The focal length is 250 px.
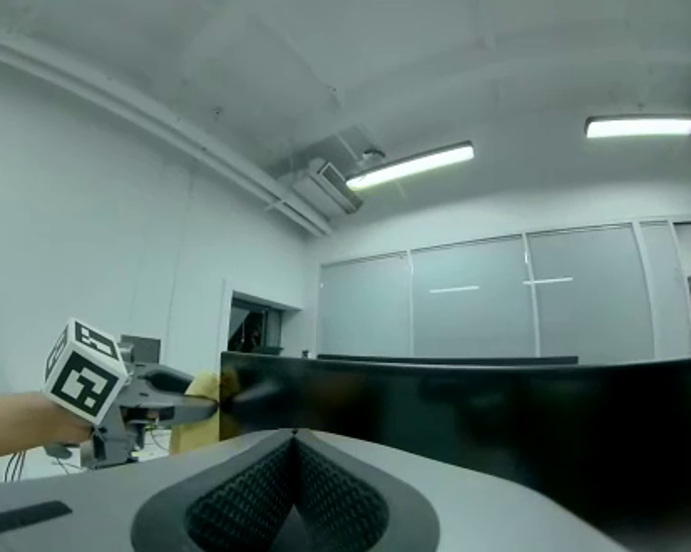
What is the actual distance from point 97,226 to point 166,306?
0.825 m

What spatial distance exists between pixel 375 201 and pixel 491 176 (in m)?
1.371

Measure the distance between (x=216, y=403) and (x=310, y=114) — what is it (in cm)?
288.7

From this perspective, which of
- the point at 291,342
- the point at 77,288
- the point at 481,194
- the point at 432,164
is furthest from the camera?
the point at 291,342

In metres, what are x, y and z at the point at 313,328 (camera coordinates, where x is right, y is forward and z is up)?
(-0.396, 3.129, -0.668)

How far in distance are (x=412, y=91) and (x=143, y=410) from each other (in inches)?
108.80

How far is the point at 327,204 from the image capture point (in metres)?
3.181

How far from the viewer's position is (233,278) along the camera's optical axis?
2.383 metres

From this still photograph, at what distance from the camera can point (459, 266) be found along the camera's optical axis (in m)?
2.534

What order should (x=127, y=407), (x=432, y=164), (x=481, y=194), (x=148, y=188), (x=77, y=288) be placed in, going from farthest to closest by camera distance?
(x=481, y=194) > (x=432, y=164) > (x=148, y=188) > (x=77, y=288) > (x=127, y=407)

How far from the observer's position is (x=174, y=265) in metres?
1.841

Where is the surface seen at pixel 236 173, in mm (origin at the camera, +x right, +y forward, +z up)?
(-987, 2167, 991)

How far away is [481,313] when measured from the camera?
2.312 metres

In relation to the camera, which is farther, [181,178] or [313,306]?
[313,306]

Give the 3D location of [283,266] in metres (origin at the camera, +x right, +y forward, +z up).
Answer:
(-0.768, 3.090, 0.123)

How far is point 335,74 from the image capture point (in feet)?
6.821

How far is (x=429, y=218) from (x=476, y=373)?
2903 mm

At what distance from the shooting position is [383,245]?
3.003 m

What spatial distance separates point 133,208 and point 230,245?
1.001 m

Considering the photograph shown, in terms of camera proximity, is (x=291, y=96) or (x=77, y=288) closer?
(x=77, y=288)

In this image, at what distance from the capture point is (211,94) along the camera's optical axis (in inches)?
79.86

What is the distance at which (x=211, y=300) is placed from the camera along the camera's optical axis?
83.34 inches
